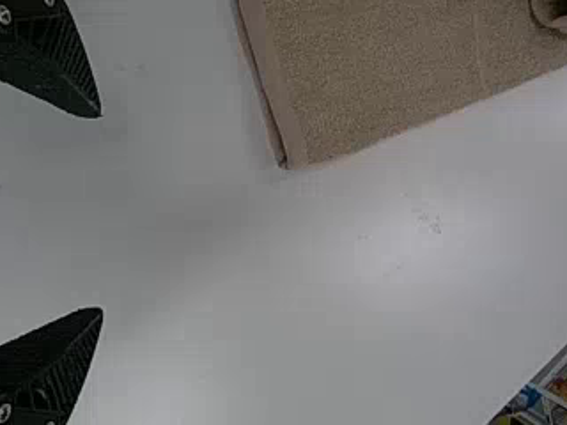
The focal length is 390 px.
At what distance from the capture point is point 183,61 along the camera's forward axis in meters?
0.232

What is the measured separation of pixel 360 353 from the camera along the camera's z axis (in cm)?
35.8

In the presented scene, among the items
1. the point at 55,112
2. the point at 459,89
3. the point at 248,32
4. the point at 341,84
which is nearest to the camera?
the point at 55,112

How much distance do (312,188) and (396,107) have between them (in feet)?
0.295

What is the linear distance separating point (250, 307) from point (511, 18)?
0.321 metres

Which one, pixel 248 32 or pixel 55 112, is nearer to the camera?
pixel 55 112

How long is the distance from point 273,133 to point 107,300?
157 millimetres

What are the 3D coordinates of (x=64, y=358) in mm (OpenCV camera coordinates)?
(-80, 54, 135)

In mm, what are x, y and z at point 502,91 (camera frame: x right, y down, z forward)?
(191, -107, 350)

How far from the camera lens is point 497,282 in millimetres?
432

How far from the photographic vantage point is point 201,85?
0.240 m

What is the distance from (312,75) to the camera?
266 millimetres

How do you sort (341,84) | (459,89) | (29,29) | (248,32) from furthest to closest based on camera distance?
(459,89) → (341,84) → (248,32) → (29,29)

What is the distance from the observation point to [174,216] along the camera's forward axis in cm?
24.9

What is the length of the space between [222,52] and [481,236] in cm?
31.4

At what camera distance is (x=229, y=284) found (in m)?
0.279

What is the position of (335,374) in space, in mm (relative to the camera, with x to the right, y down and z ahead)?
(46, 145, 349)

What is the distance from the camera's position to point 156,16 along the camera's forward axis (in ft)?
0.719

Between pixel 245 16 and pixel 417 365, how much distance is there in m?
0.358

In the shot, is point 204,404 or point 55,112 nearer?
point 55,112

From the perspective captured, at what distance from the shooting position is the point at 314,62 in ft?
0.867

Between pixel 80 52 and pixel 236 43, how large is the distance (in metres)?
0.118

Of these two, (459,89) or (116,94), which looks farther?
(459,89)
